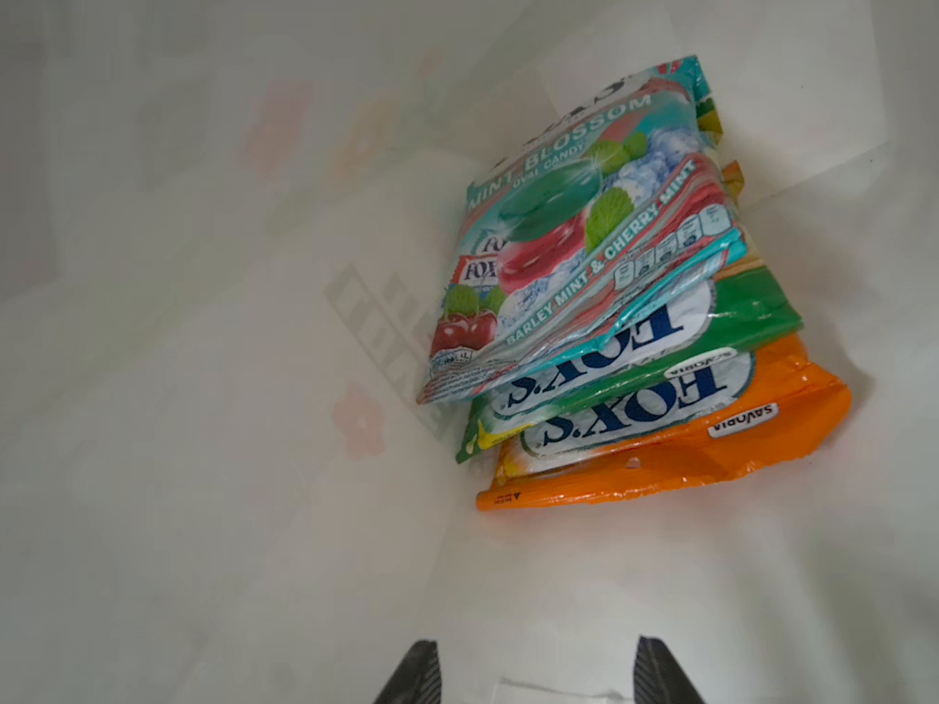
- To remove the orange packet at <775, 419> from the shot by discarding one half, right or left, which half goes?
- Right
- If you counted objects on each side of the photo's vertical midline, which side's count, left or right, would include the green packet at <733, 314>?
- Right
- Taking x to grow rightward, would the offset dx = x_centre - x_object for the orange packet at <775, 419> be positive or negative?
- Negative
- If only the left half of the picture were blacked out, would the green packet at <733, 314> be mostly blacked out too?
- No
